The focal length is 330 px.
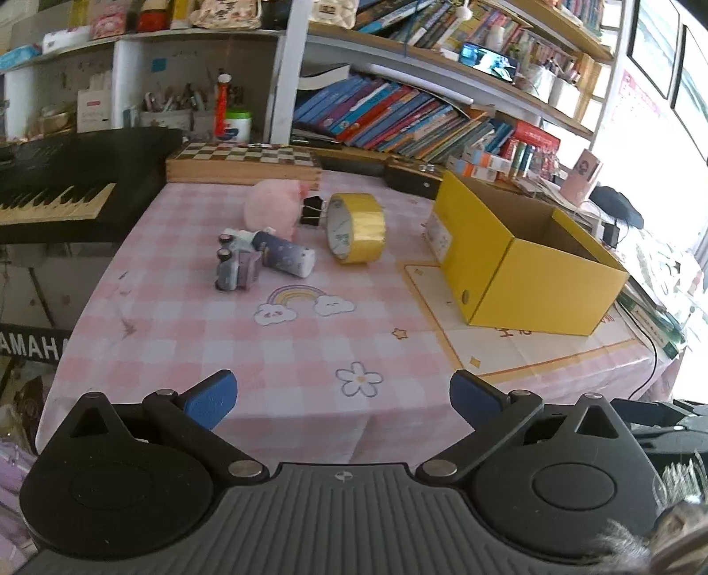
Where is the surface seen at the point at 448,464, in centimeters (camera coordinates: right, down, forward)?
(2.3, 3.6, 6.1)

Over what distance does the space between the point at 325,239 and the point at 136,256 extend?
249 mm

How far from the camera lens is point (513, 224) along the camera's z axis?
1.670 ft

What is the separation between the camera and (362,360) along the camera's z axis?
291mm

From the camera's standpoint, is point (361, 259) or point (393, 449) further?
point (361, 259)

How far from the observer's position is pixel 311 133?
0.698 m

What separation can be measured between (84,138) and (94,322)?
574 mm

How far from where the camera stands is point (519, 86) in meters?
0.637

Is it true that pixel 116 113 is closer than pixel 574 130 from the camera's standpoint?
Yes

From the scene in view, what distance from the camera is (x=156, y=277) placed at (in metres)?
0.320

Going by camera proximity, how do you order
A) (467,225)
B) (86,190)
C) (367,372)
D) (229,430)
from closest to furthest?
(229,430), (367,372), (467,225), (86,190)

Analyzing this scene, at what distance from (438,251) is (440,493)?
1.441 feet

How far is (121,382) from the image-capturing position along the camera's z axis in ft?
0.704

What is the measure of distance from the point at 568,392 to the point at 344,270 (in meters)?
0.325

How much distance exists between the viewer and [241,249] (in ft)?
1.075

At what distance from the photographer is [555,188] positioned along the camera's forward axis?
0.783 m

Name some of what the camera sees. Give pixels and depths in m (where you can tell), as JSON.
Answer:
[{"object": "pink checked tablecloth", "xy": [288, 336], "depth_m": 0.295}, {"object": "wooden chessboard", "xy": [244, 162], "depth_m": 0.528}, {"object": "open yellow cardboard box", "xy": [527, 266], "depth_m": 0.308}, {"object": "small toy car", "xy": [235, 268], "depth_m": 0.307}, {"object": "cable", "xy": [655, 354]}, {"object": "purple-and-white tube", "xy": [286, 254], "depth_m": 0.352}]

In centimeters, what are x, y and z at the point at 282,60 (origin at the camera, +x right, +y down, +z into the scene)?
(-11.8, -46.7, 53.5)
